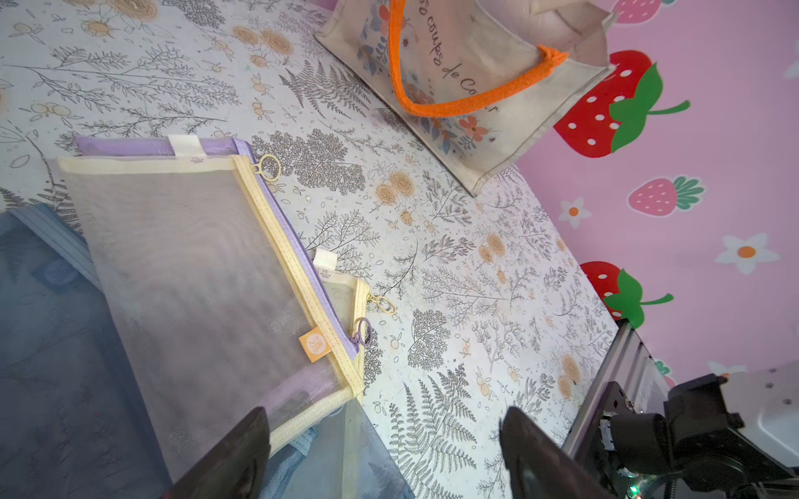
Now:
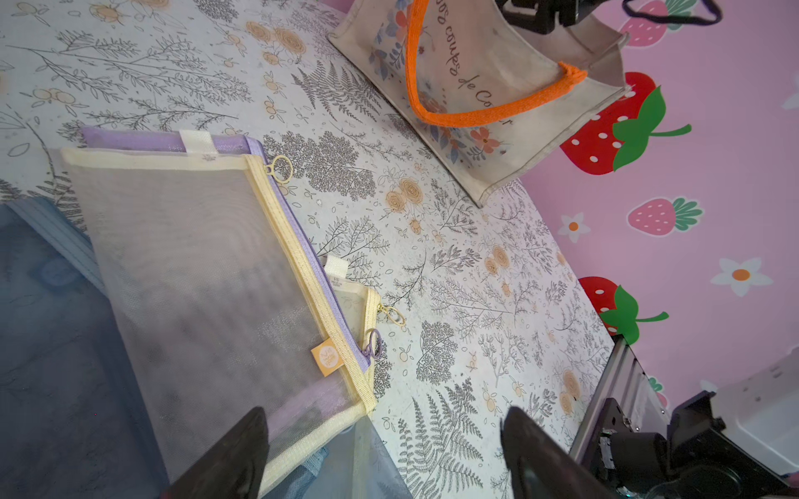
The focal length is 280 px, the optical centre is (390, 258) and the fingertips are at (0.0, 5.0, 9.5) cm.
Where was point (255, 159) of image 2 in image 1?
[242, 159]
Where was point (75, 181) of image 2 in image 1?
[72, 188]
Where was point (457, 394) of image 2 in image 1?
[450, 379]
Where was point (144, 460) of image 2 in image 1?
[142, 442]
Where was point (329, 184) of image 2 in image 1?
[318, 180]
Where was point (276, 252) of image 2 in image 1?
[265, 247]
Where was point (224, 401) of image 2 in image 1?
[216, 385]
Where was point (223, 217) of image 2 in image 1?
[212, 216]
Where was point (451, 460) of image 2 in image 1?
[444, 442]
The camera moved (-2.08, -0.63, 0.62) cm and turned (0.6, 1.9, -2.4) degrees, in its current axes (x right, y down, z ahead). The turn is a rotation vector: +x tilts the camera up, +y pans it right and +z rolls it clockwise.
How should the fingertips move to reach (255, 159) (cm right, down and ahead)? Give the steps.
Match in image 1: (242, 159)
Lens distortion: small
Without the rotation = (242, 159) rotated by (-0.6, -1.9, 2.4) degrees = (235, 154)
Disparity in x = 235 - 255 = -20 px
Pixels from centre = 235 - 390 = -155 px
Depth = (focal length * move right - pixels from centre * move ahead) / disparity = (280 * (-2.08) - (-155) * 0.62) / (-20) = (-582.4 - (-96.1)) / (-20) = -486.3 / (-20) = 24.3 cm
Right of the camera: about -11.7 cm
Down from the camera: about -8.1 cm
Offset = (right, down, depth) - fingertips = (-11.7, -8.1, 24.3) - (0.0, 5.0, 9.5) = (-11.7, -13.1, 14.8) cm
Between the fingers? no
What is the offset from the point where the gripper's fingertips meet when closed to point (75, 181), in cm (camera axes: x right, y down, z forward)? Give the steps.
Match in image 1: (72, 188)
Lens distortion: small
Without the rotation = (72, 188) rotated by (-0.6, -1.9, 2.4) degrees = (54, 174)
Disparity in x = 54 - 75 = -21 px
Pixels from centre = 54 - 390 = -336 px
Depth = (focal length * move right - pixels from centre * move ahead) / disparity = (280 * (-2.08) - (-336) * 0.62) / (-21) = (-582.4 - (-208.32)) / (-21) = -374.08 / (-21) = 17.8 cm
Right of the camera: about -20.1 cm
Down from the camera: about -4.7 cm
Offset = (right, down, depth) - fingertips = (-20.1, -4.7, 17.8) - (0.0, 5.0, 9.5) = (-20.1, -9.7, 8.3) cm
Between the fingers? no
